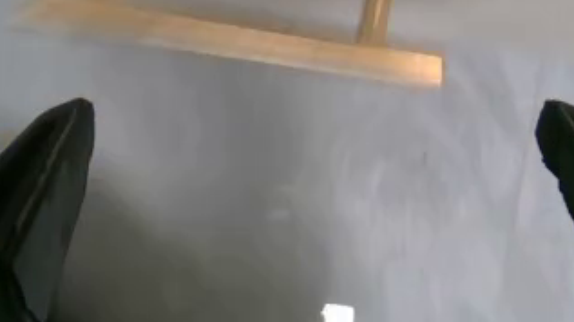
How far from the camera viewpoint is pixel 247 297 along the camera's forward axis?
28.4cm

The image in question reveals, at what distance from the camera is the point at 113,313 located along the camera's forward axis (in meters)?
0.283

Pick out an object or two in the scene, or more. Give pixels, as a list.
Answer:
- gold handle (236, 35)

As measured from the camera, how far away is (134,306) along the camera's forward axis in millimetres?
283

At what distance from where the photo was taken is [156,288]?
0.284 metres

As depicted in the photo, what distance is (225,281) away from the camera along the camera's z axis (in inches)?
11.17

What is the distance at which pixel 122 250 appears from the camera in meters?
0.282

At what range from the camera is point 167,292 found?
11.19 inches
